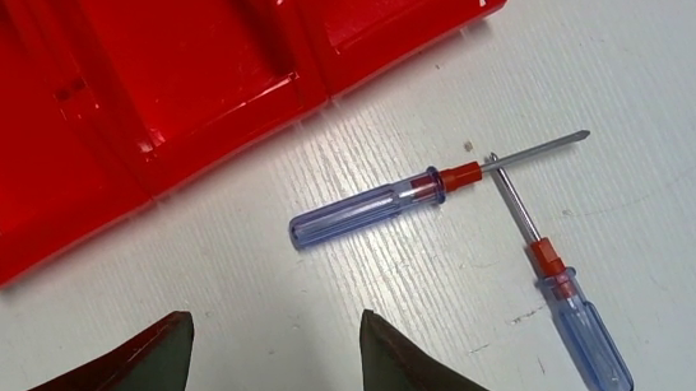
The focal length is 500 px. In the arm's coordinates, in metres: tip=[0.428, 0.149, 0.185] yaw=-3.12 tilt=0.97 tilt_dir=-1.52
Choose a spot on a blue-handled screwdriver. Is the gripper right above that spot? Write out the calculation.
Blue-handled screwdriver: at (594, 352)
Where the gripper would land: (298, 319)
Error right in the picture ≈ 0.177 m
Error up in the picture ≈ -0.018 m
Picture right, in the arm's axes = (cos(yaw), sin(yaw)) = (cos(-3.12), sin(-3.12)) = (-1.000, -0.022)
Picture up, in the arm's axes = (-sin(yaw), cos(yaw)) = (0.022, -1.000)
Move = error right × picture right + error up × picture up = 0.177 × (-1.000, -0.022) + (-0.018) × (0.022, -1.000) = (-0.177, 0.014) m
New position = tip + move = (0.428, 0.149) + (-0.177, 0.014) = (0.251, 0.163) m
Distance to move = √((-0.177)² + 0.014²) = 0.178 m
Lined up (within 0.02 m)? 0.178 ≥ 0.02, so no
